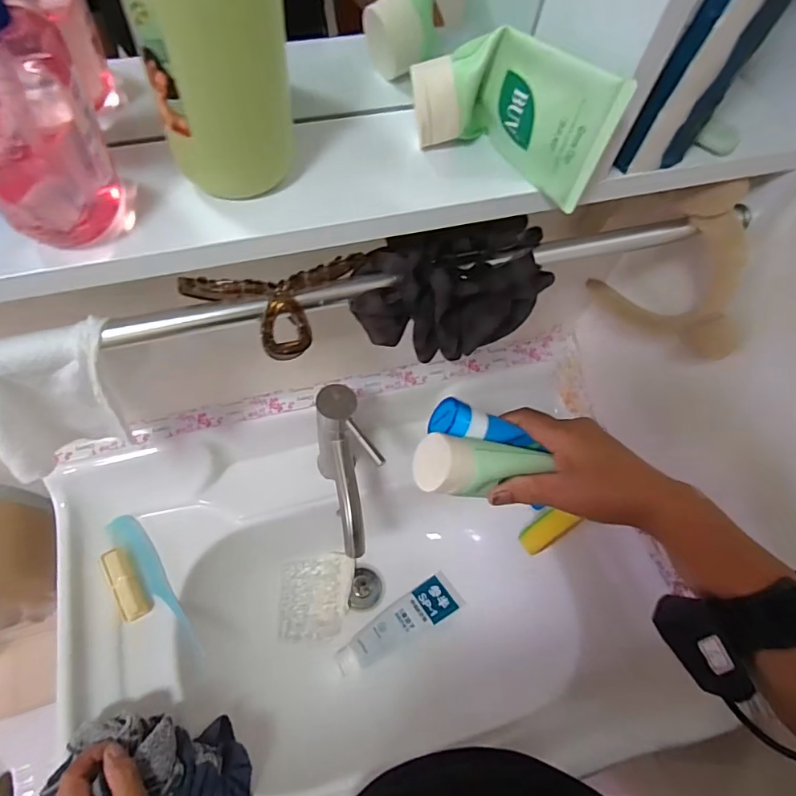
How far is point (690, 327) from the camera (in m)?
0.406
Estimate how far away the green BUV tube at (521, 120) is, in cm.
27.7
